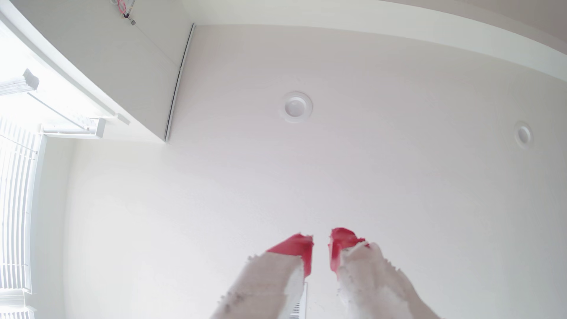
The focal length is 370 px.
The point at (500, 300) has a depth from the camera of 1.47 m.
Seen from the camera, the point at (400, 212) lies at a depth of 1.59 m.
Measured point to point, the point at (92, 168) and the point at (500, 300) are 2.31 m apart.
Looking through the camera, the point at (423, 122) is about 1.66 m away.
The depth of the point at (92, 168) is 1.74 m.
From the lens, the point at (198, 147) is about 1.71 m away.
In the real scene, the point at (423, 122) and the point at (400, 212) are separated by 0.45 m, point to point.
